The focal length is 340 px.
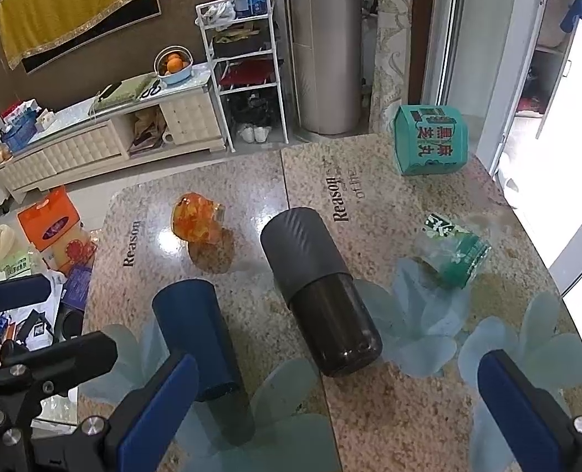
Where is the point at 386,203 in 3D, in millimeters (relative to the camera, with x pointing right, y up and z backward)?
(135, 47, -470)

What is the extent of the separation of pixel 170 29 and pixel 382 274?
1.88 m

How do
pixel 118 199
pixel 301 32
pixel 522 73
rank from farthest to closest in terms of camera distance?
pixel 301 32
pixel 522 73
pixel 118 199

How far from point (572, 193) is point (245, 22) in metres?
1.91

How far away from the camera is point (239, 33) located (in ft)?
4.47

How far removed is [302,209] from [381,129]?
1.42 m

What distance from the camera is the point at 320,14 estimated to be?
1.27 m

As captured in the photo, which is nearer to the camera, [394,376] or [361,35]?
[394,376]

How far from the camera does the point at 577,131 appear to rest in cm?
162.7

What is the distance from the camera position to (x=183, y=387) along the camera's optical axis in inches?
4.00

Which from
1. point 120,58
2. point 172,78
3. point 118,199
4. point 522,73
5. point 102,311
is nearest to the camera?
point 102,311

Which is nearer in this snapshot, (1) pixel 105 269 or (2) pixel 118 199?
(1) pixel 105 269

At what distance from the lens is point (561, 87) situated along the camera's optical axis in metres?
1.20

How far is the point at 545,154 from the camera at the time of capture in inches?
61.93

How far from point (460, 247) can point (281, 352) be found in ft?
0.75

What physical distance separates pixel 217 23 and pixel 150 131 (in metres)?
0.84

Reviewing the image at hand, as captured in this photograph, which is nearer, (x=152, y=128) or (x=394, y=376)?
(x=394, y=376)

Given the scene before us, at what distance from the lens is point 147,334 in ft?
1.30

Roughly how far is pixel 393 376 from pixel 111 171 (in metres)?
2.15

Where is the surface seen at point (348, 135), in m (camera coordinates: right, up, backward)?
(0.300, 0.551, -1.778)

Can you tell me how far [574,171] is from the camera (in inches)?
58.34

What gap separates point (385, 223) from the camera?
0.45m

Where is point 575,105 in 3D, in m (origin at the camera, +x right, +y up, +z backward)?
(1.738, 0.880, -1.468)
